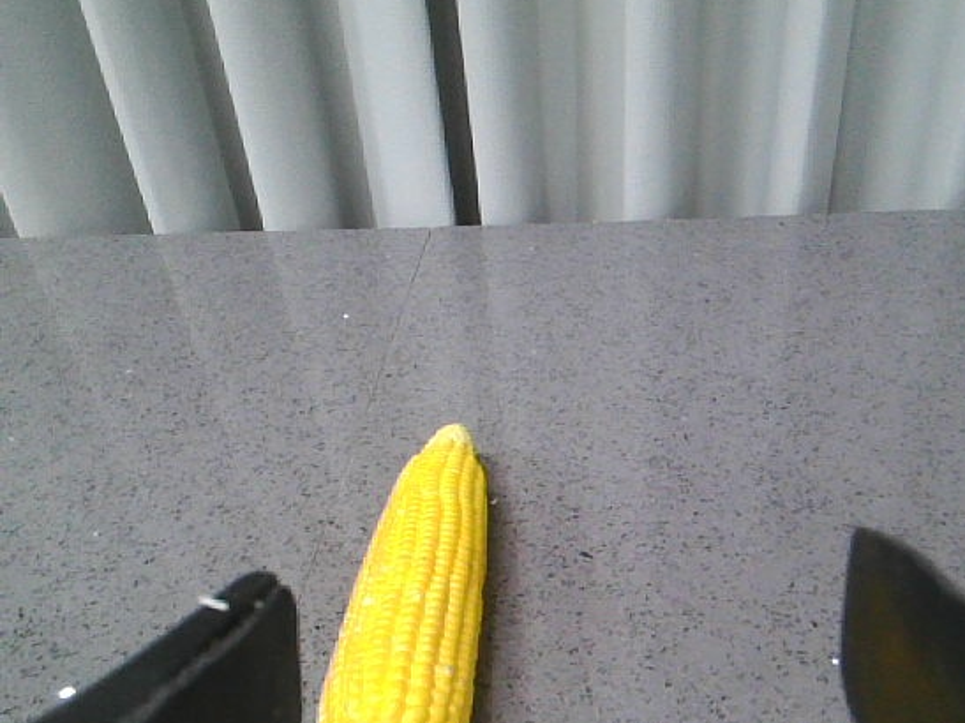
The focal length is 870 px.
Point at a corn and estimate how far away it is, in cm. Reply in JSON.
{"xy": [397, 692], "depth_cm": 28.0}
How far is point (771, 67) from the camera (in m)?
0.62
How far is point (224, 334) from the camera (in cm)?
56.1
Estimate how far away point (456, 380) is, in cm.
50.8
